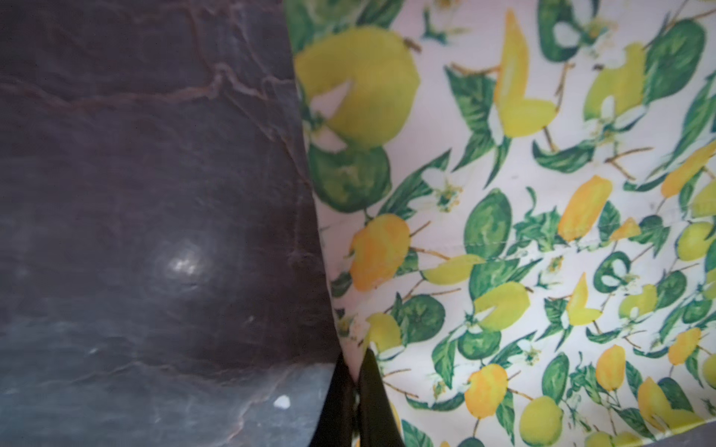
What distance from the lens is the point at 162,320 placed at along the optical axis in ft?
0.27

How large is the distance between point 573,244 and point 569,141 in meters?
0.04

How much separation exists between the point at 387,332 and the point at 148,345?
8.2cm

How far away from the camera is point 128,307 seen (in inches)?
3.11

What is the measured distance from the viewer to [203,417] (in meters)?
0.09

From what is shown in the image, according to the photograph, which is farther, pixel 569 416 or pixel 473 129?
pixel 569 416

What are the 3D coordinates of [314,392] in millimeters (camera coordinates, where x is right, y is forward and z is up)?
(-17, 103, -65)

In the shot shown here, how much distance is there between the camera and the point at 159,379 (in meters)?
0.09

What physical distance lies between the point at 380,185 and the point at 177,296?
0.07 m

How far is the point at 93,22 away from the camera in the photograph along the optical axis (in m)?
0.06

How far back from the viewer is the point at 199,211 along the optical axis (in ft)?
0.25

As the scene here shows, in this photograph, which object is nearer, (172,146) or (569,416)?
(172,146)

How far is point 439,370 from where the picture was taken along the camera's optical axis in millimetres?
109

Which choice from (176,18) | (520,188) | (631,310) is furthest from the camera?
(631,310)

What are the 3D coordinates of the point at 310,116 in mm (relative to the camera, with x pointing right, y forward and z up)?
(-14, 76, 30)

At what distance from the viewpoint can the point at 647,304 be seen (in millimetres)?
128

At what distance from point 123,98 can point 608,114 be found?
153 mm

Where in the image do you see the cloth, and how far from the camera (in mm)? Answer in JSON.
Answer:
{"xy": [503, 232], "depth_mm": 96}
